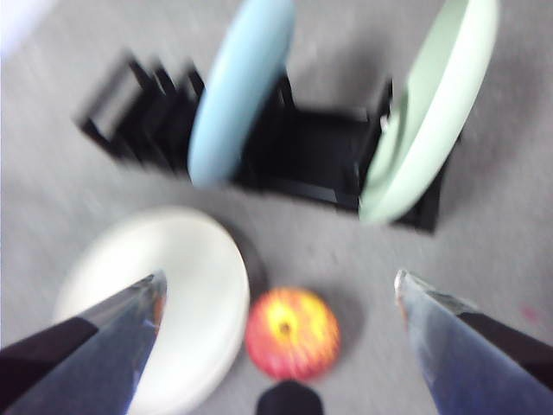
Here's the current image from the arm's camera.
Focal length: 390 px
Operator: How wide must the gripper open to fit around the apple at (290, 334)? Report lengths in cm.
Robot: Around 7.0 centimetres
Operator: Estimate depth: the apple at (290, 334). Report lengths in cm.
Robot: Around 28.4 centimetres
